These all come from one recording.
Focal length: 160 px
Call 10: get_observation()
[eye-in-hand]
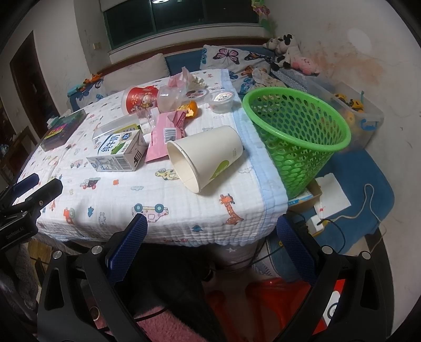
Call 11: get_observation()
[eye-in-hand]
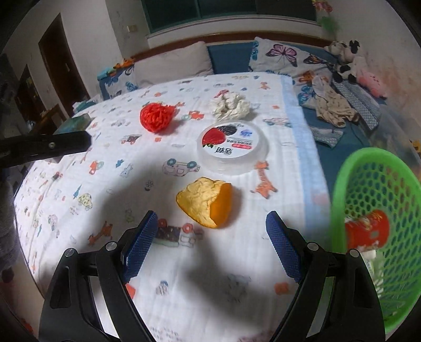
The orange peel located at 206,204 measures 54 mm across.
